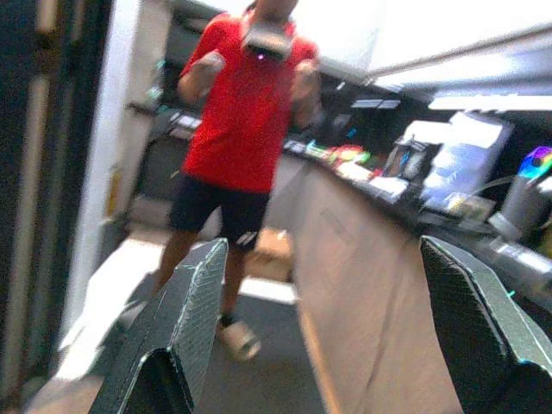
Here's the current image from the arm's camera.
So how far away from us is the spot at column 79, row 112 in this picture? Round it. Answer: Somewhere near 85 cm.
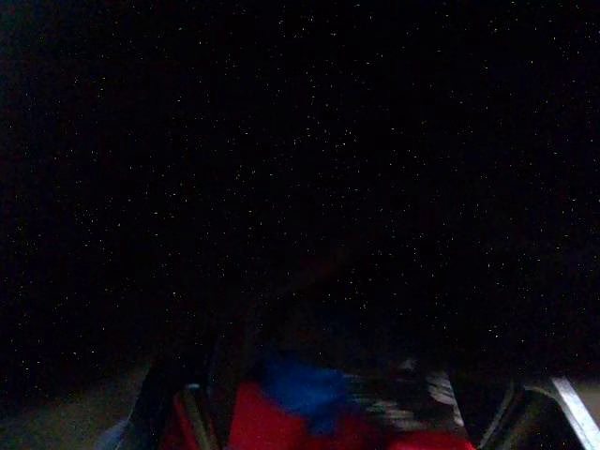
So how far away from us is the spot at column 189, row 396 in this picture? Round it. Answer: Somewhere near 6 cm.
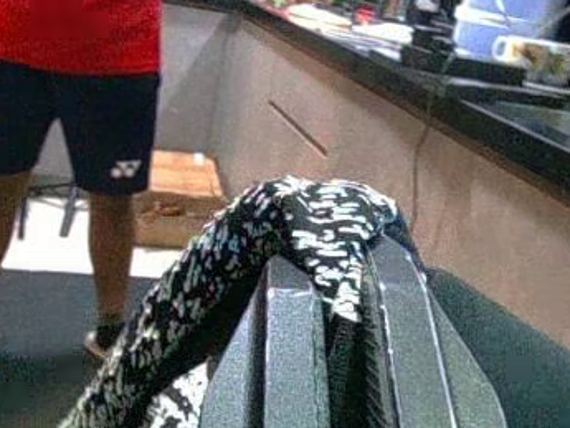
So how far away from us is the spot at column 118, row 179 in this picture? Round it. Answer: Somewhere near 121 cm.
